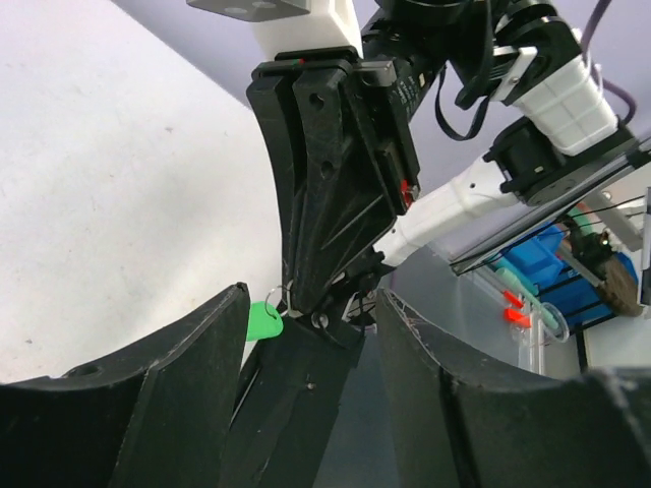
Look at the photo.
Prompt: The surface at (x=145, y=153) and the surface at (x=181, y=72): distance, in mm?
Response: I get 229 millimeters.

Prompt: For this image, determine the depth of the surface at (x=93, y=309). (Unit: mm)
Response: Estimated at 482 millimeters.

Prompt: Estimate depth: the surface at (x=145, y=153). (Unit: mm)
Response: Its depth is about 634 millimeters.

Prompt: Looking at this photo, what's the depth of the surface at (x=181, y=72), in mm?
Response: 766 millimeters, roughly.

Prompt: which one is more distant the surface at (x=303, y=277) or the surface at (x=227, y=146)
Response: The more distant is the surface at (x=227, y=146).

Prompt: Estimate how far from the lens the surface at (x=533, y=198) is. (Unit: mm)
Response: 467 millimeters or so.

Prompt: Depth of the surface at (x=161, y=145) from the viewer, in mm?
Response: 656 millimeters, roughly.

